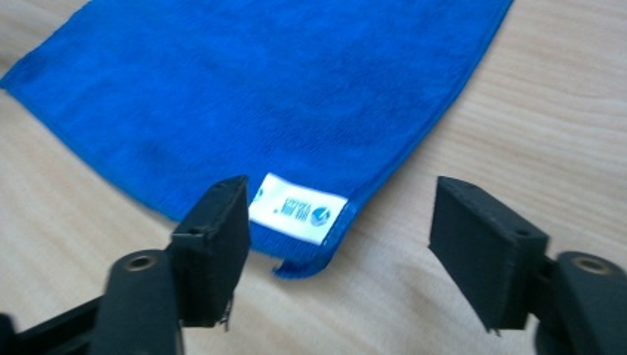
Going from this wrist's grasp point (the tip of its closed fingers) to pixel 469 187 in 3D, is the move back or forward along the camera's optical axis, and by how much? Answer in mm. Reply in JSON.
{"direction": "back", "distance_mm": 24}

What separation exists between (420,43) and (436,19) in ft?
0.081

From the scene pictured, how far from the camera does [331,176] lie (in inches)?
6.44

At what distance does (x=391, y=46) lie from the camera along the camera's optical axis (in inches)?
8.06

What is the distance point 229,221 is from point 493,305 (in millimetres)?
64

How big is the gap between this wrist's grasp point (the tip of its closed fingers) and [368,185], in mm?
41

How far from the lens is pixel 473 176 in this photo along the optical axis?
15.3 centimetres

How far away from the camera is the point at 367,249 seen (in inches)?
5.71

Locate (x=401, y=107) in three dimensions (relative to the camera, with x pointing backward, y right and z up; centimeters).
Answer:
(-18.0, 5.0, 3.9)

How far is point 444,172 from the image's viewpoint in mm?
157

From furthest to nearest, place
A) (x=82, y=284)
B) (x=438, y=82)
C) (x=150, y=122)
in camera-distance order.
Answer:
(x=150, y=122)
(x=438, y=82)
(x=82, y=284)

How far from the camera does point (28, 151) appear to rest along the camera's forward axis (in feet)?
0.704

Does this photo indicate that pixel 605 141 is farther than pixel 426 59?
No

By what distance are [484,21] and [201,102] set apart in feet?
0.616

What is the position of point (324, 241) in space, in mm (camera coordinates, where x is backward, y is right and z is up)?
(-126, 5, -25)

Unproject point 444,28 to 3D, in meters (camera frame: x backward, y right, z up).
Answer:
(-0.205, 0.084, 0.095)

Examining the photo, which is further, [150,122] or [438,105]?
[150,122]

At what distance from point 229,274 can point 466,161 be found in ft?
0.420

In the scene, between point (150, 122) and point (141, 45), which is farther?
point (141, 45)

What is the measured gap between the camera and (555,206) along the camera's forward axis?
140 millimetres

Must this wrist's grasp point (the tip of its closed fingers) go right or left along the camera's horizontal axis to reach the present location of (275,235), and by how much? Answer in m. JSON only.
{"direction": "left", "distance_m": 0.025}

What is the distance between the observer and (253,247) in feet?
0.468

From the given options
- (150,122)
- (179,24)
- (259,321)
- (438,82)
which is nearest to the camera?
(259,321)

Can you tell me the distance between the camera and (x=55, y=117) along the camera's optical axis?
225mm

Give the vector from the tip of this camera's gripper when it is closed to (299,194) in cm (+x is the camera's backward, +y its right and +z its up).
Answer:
(-2.5, -1.5, -0.1)

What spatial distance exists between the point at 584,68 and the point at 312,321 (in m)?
0.194
